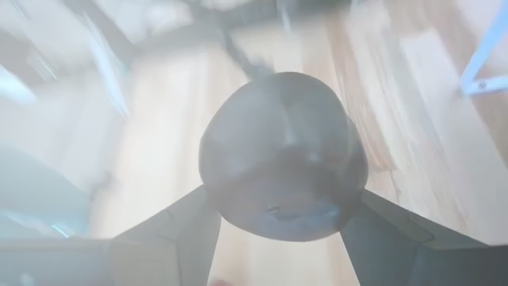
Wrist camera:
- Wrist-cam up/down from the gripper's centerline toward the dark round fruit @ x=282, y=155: Up.
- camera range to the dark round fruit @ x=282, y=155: 7cm.
